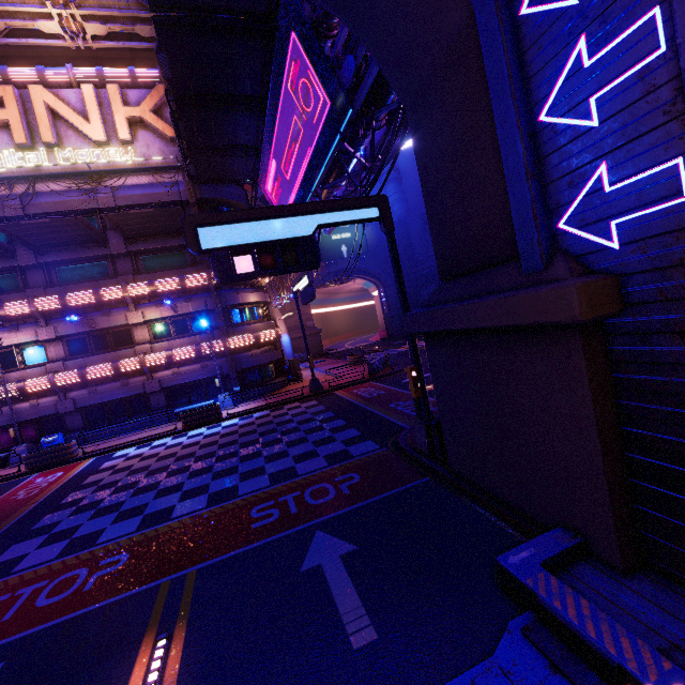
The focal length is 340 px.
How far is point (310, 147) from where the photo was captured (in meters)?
14.7

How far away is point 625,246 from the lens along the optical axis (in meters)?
4.01

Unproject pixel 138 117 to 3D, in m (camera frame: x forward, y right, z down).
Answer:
(21.52, -12.81, -14.15)

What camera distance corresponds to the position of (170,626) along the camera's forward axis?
221 inches

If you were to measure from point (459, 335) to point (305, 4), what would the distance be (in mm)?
13281

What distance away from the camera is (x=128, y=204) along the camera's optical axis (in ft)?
74.9

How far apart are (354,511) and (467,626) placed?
358 cm

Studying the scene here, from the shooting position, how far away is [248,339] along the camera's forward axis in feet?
80.4

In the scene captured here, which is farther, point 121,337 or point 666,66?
point 121,337

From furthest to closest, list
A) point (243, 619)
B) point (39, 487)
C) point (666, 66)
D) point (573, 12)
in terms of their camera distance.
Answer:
point (39, 487) > point (243, 619) > point (573, 12) > point (666, 66)

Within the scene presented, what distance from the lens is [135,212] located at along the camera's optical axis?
19.3m

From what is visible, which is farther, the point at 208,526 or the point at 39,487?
the point at 39,487

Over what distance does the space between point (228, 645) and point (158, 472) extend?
33.8 feet

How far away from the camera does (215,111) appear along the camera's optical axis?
56.2 ft

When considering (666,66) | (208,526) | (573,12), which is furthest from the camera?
(208,526)

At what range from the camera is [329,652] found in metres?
4.57

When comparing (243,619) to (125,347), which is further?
(125,347)

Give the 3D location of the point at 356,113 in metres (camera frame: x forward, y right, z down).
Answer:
(12.10, 0.51, -8.07)

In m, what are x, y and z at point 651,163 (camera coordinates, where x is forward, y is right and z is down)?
(3.62, 3.26, -1.89)

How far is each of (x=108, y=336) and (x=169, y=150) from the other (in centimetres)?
1293

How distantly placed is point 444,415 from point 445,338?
1.92 m

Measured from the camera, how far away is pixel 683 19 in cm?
300

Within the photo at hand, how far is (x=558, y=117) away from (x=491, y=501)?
21.3ft
